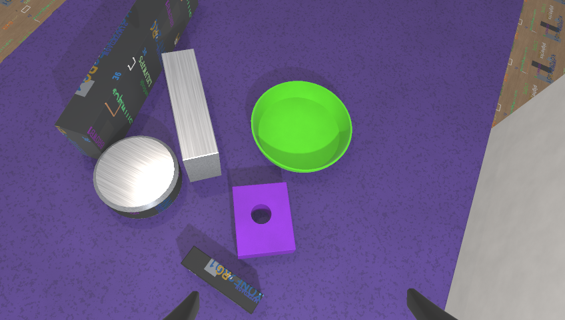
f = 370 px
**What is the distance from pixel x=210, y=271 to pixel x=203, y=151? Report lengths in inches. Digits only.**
4.6

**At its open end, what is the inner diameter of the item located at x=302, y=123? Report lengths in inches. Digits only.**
4.6

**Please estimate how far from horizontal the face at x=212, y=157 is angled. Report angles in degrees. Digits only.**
88

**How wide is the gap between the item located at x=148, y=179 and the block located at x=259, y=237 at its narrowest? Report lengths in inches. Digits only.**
2.2

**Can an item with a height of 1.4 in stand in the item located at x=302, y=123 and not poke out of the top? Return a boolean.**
False

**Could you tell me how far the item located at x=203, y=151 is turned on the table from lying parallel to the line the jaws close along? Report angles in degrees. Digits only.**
75

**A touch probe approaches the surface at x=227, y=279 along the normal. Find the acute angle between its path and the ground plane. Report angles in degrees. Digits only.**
90

